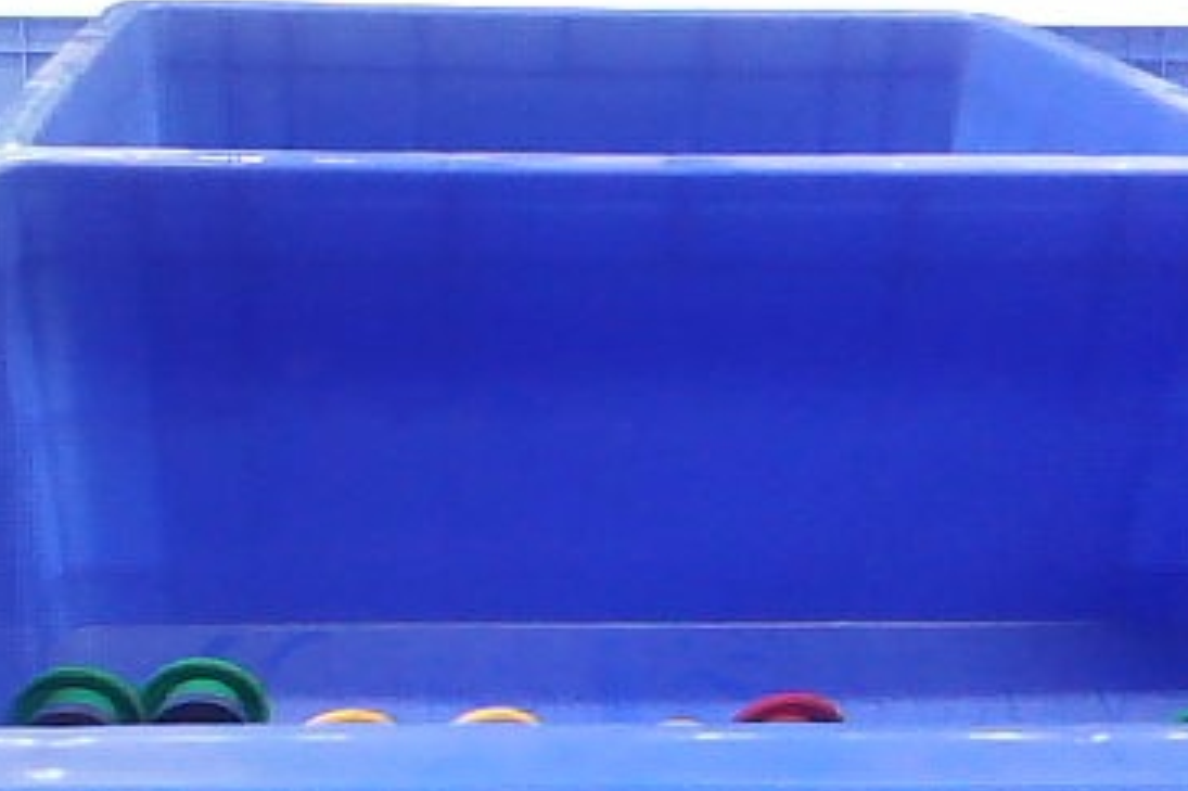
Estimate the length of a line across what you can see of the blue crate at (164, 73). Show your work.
Physical span ≈ 41.8 cm
Opposite edges: (41, 74), (1174, 90)
Span in pixels = √((1174 − 41)² + (90 − 74)²) = 1133 px
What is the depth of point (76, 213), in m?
0.463
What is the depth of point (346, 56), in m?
0.749
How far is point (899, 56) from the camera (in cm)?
75.5
